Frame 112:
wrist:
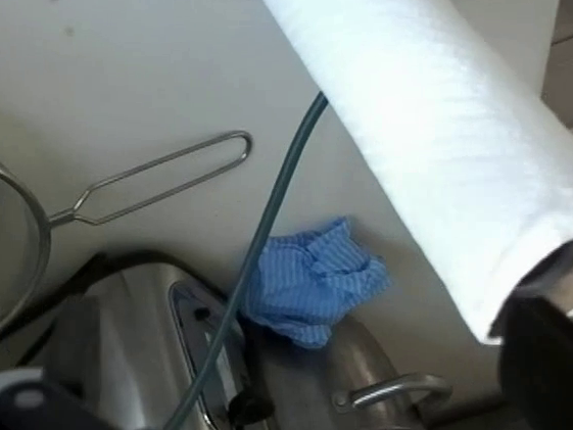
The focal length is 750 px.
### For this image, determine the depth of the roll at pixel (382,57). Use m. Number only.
0.267

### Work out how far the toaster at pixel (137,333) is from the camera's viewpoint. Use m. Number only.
0.545

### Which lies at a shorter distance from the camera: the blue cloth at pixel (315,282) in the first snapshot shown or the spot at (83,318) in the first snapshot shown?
spot at (83,318) in the first snapshot shown

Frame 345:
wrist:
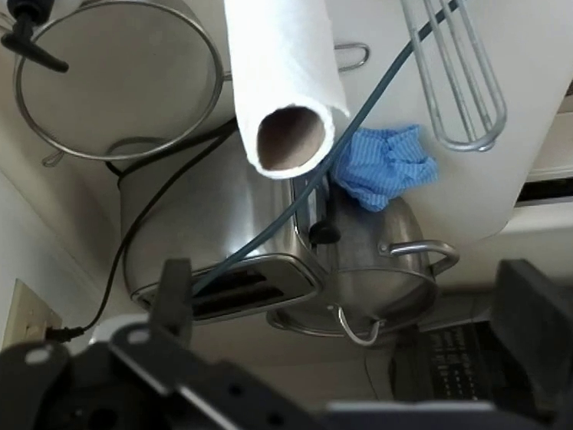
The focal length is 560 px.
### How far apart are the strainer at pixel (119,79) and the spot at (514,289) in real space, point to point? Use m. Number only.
0.521

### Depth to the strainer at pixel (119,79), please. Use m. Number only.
0.587

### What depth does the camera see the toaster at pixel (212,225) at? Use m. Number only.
0.614

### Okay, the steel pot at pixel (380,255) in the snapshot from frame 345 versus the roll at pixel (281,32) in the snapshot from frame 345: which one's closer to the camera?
roll

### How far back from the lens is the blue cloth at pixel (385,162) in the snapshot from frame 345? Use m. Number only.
0.703

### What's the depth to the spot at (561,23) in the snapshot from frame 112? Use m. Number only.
1.262

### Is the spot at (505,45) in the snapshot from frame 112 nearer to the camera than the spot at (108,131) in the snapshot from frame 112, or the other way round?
spot at (108,131) in the snapshot from frame 112

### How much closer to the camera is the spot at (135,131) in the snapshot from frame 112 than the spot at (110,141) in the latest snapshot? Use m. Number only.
0.169

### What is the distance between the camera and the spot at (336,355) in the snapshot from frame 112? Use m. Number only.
0.698

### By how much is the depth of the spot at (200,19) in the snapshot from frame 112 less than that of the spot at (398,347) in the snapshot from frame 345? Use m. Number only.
0.745

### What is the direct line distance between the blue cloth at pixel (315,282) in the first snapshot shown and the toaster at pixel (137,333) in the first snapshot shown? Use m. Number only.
0.169

